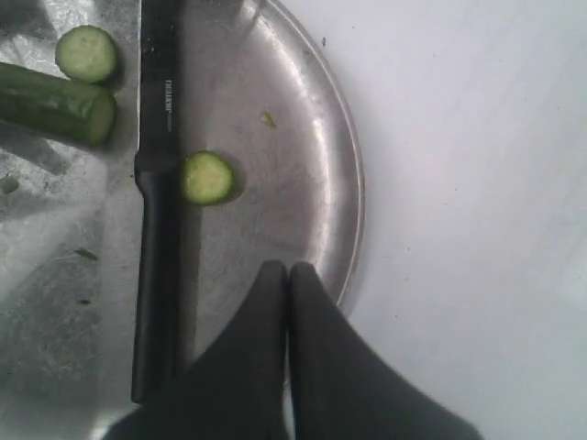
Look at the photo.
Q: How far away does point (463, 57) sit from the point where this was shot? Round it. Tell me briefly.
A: Around 11 in.
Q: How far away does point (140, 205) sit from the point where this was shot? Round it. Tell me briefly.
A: Around 9 in.
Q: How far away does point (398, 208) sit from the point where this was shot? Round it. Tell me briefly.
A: Around 10 in.
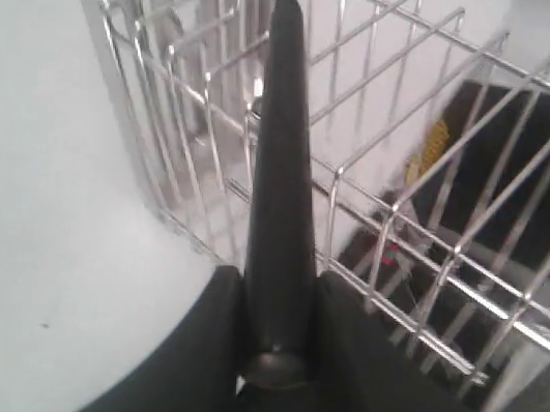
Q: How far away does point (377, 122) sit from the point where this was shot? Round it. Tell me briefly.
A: Around 18 in.
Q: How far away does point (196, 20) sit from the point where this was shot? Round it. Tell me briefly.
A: Around 12 in.
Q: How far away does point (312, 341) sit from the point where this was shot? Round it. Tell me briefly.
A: Around 4 in.
